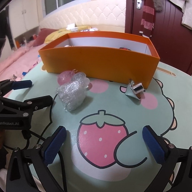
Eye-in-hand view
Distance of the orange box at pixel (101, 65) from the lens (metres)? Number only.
0.145

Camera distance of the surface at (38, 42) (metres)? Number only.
0.990

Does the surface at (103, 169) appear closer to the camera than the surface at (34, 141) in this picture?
Yes

